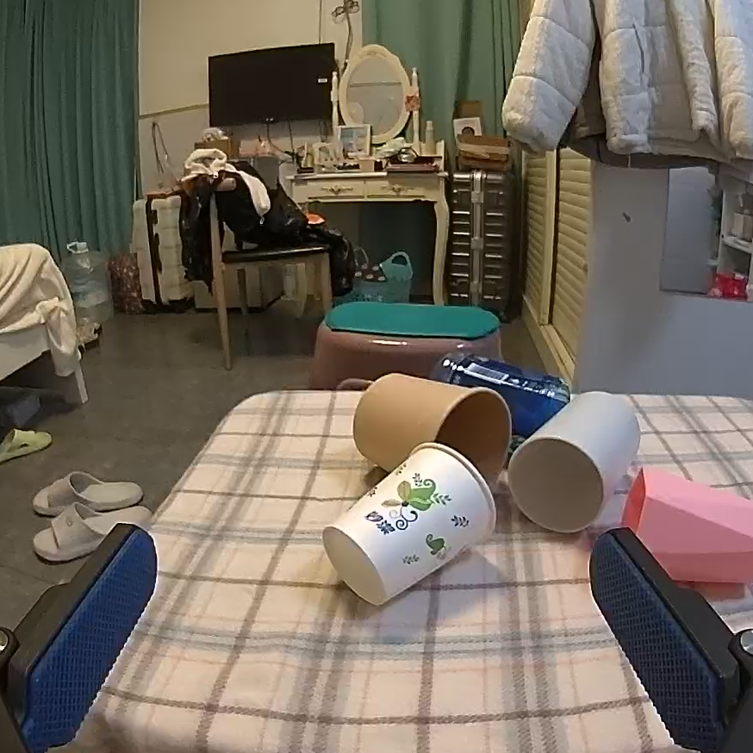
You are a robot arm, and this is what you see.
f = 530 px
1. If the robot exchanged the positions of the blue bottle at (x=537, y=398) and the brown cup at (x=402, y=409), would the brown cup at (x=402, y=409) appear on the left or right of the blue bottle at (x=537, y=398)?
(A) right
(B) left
A
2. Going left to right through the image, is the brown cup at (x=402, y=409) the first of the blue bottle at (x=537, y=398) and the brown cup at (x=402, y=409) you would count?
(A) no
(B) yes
B
